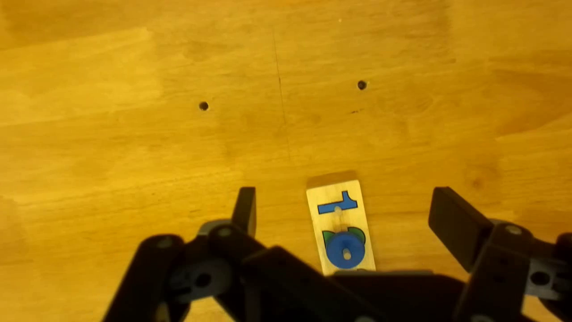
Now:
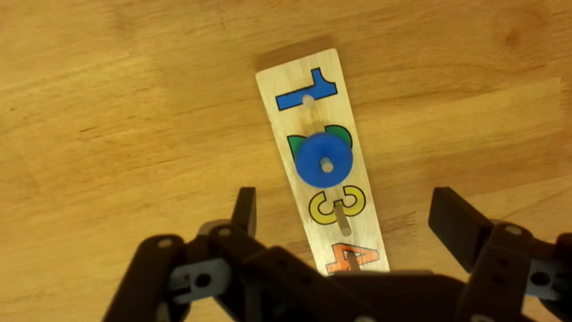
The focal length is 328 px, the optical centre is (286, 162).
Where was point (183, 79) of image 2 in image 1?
[260, 187]
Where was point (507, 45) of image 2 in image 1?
[474, 187]
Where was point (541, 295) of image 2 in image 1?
on the gripper
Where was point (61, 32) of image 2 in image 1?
[192, 153]
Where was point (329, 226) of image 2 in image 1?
hidden
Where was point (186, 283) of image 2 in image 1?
on the gripper
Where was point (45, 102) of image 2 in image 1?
[173, 192]
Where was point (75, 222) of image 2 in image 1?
hidden
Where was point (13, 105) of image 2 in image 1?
[154, 192]
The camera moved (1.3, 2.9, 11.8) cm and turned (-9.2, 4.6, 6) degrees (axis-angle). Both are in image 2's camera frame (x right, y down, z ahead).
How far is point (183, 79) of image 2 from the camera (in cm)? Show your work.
Match in image 1: (260, 187)
Lens distortion: small
Corrected for the turn = (260, 187) rotated by (9.2, -4.6, -6) degrees = (233, 138)
Parallax in y = 138 - 79 = 59 px
Pixels from centre = 138 - 162 = -24 px
Depth = (focal length × move down - pixels from centre × move ahead) / parallax = (328 × 2.9 - (-24) × 11.8) / 59 = (951.2 - (-283.2)) / 59 = 1234.4 / 59 = 20.9 cm
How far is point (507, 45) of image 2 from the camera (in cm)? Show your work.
Match in image 1: (474, 187)
Lens distortion: small
Corrected for the turn = (474, 187) rotated by (9.2, -4.6, -6) degrees = (440, 117)
Parallax in y = 117 - 45 = 72 px
Pixels from centre = 117 - 162 = -45 px
Depth = (focal length × move down - pixels from centre × move ahead) / parallax = (328 × 2.9 - (-45) × 11.8) / 72 = (951.2 - (-531)) / 72 = 1482.2 / 72 = 20.6 cm
